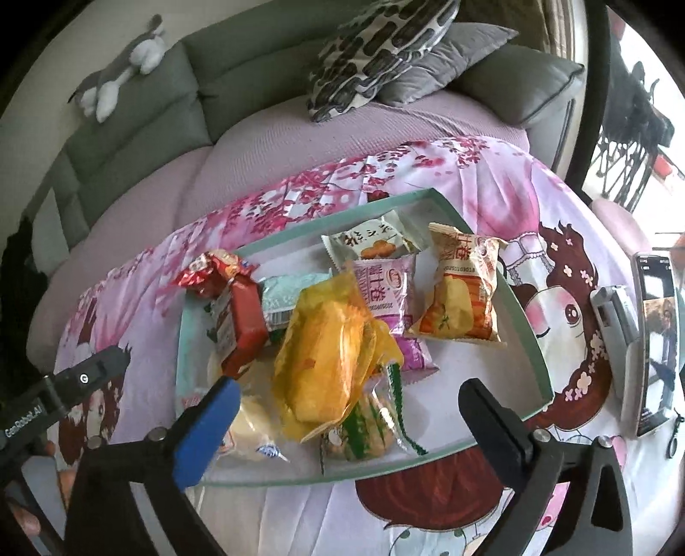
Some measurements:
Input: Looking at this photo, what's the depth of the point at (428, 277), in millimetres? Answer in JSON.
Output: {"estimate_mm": 223}
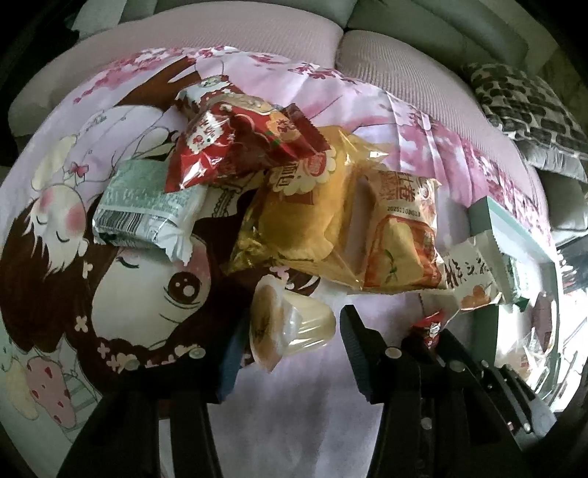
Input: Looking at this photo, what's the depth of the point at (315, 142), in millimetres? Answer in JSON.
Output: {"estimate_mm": 93}
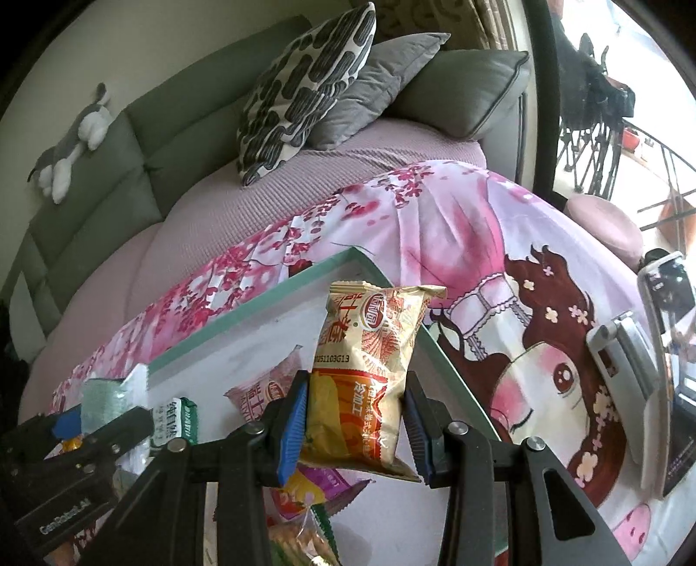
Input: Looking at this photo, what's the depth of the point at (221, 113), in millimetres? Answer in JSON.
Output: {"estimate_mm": 619}
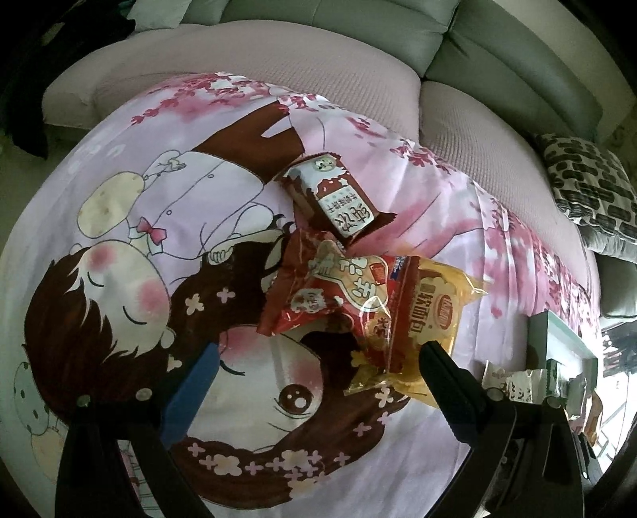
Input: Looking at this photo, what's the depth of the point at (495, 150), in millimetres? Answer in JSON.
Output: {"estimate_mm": 336}
